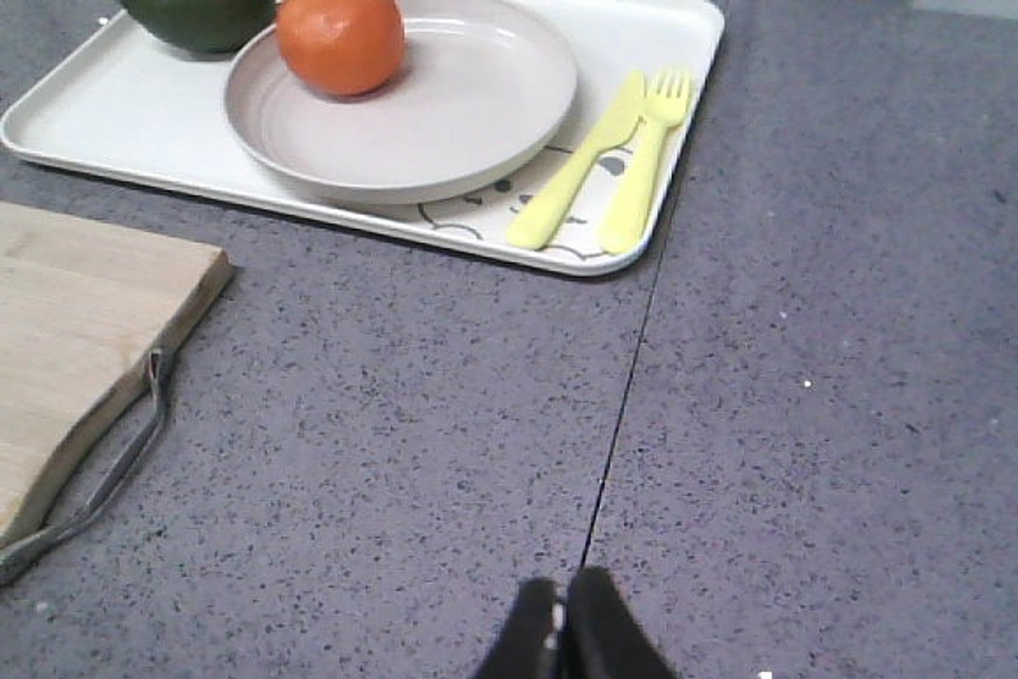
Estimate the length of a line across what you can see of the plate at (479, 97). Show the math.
Physical span ≈ 19.4 cm
Opposite edges: (238, 137), (575, 68)
Span in pixels = √((575 - 238)² + (137 - 68)²) = 344 px
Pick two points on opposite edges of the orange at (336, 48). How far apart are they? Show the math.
Physical span ≈ 6.9 cm
Opposite edges: (280, 48), (405, 48)
Span in pixels = 405 - 280 = 125 px
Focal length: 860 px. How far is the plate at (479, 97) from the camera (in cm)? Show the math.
Distance = focal length · physical span / span in pixels = 860 · 19.4 / 344 = 48.5 cm
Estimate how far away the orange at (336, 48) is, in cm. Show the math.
Distance = focal length · physical span / span in pixels = 860 · 6.9 / 125 = 47.5 cm
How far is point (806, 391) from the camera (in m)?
0.388
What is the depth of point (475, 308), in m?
0.421
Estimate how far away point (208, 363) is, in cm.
40.1
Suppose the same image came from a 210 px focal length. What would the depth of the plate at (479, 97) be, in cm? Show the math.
Distance = focal length · physical span / span in pixels = 210 · 19.4 / 344 = 11.8 cm
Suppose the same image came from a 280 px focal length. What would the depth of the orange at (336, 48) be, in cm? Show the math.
Distance = focal length · physical span / span in pixels = 280 · 6.9 / 125 = 15.5 cm
